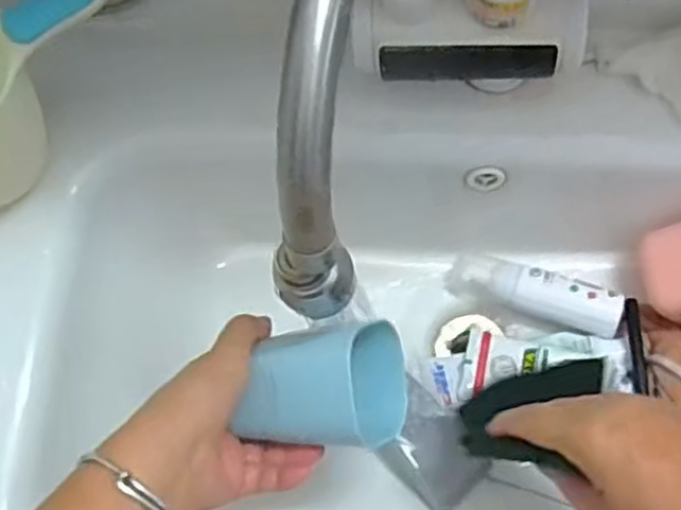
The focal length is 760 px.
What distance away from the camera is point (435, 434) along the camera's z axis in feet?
1.837

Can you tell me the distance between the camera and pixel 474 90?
1.732 ft

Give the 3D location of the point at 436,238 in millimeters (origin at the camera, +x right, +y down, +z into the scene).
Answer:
(78, -14, 611)

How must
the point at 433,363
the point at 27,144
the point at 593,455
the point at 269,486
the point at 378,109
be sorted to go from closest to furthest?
the point at 593,455 → the point at 269,486 → the point at 27,144 → the point at 378,109 → the point at 433,363

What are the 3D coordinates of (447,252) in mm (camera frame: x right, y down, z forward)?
(86, -2, 613)

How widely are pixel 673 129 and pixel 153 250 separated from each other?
380 mm

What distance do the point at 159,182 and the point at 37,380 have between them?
16.4cm

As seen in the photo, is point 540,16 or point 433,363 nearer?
point 540,16

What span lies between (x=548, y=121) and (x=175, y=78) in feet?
0.901

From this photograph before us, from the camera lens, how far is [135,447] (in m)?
0.348

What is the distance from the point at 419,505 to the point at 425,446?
0.134ft

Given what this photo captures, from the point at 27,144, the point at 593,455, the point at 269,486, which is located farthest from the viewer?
the point at 27,144

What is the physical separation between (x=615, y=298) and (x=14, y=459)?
42.0 cm

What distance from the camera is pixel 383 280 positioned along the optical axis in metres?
0.588

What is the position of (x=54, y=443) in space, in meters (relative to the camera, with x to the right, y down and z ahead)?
(-0.176, 0.116, 0.482)

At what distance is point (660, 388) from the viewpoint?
1.746ft

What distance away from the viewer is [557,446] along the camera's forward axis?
0.392 meters

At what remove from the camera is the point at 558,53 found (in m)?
0.458

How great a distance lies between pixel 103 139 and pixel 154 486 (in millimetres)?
274

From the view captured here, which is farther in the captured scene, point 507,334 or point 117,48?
point 507,334

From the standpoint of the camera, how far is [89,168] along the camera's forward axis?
1.722 feet

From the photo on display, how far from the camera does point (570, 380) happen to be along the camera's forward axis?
0.489 metres

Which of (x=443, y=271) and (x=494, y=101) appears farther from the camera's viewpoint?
(x=443, y=271)
